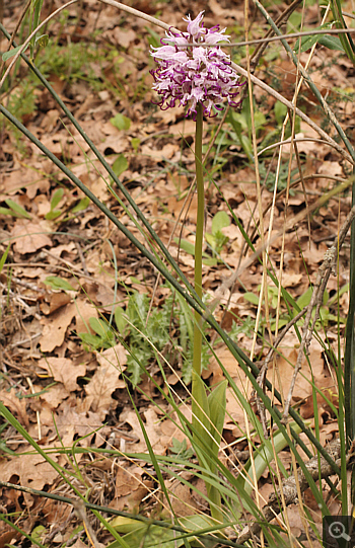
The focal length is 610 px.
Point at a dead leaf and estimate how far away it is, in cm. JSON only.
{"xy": [63, 371], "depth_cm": 59.8}
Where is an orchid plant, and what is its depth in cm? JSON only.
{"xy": [200, 96], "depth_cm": 37.3}
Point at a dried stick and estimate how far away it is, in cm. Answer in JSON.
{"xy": [291, 487], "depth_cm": 37.5}
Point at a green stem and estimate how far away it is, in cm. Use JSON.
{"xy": [198, 383], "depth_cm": 42.2}
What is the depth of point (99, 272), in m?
0.692
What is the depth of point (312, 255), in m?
0.682
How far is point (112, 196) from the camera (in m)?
0.792
